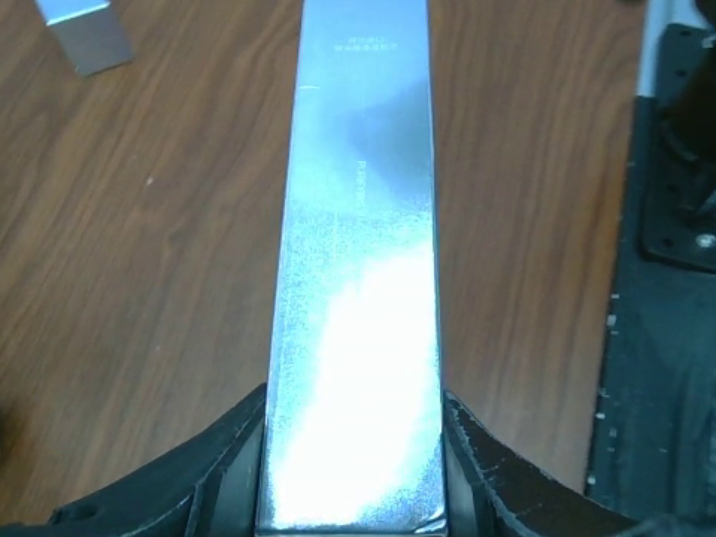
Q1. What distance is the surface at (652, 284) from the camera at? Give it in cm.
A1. 33.0 cm.

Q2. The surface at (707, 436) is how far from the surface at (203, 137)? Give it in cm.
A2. 33.9 cm.

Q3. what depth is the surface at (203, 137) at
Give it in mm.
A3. 378 mm.

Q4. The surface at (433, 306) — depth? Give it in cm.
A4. 12.9 cm.

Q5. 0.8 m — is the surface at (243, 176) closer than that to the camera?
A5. Yes.

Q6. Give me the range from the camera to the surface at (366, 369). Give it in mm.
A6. 122 mm.

